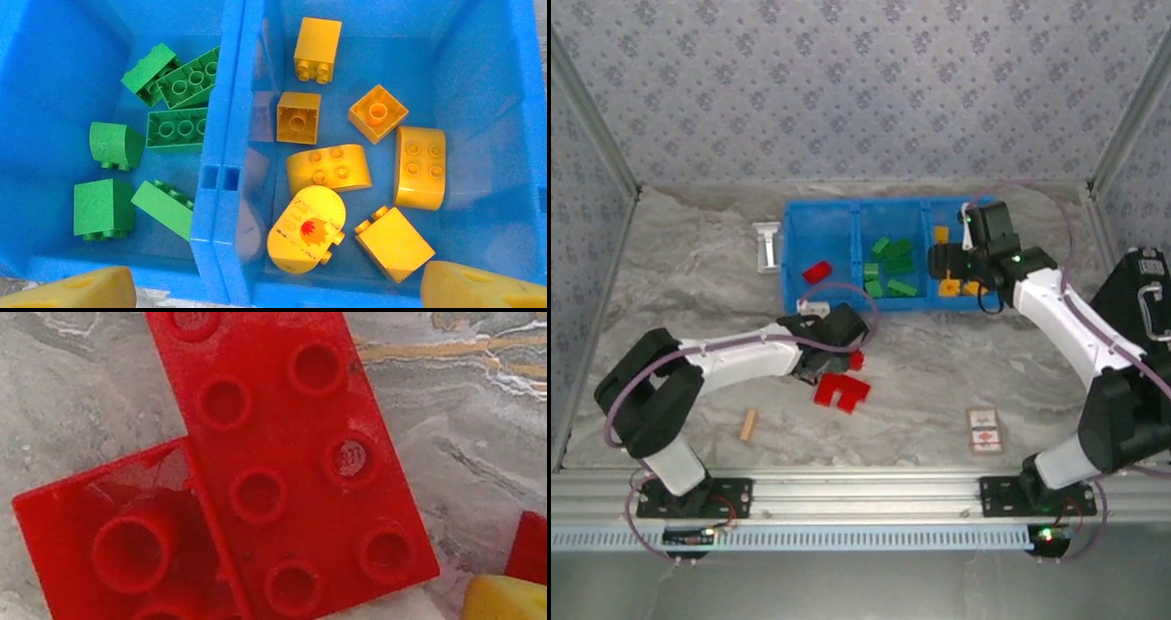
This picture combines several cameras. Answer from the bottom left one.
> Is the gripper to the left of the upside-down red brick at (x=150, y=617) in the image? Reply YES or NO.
NO
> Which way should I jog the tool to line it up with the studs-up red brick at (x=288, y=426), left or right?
right
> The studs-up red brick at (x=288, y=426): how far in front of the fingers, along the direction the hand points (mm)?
20 mm
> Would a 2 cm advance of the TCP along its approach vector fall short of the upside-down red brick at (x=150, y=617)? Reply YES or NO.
NO
